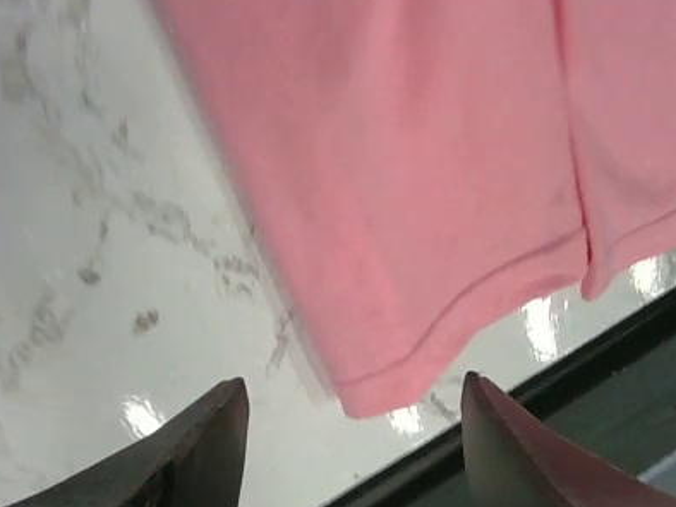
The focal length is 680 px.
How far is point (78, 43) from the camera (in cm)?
17.5
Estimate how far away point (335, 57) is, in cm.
20.9
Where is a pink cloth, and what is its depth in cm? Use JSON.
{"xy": [469, 96], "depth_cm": 24.0}
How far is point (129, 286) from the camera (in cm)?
21.7
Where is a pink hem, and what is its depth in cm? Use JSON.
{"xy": [537, 273], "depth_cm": 30.0}
